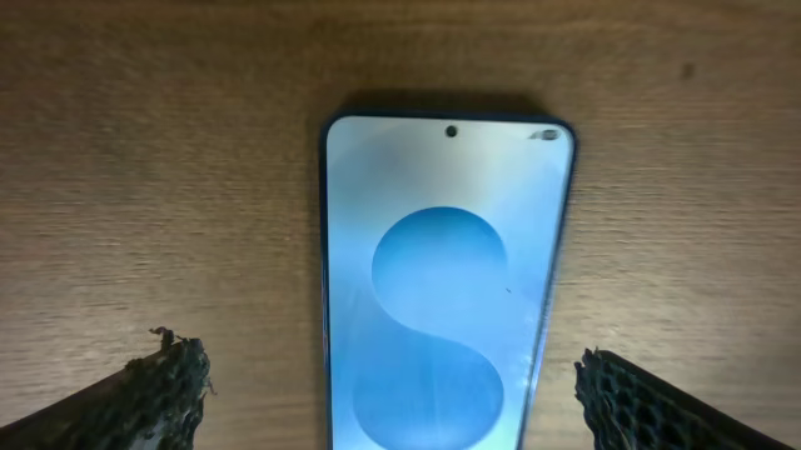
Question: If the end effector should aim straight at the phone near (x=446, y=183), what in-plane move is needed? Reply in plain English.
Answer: 14 millimeters to the right and 30 millimeters up, roughly.

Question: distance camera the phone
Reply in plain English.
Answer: Close to 123 millimeters.

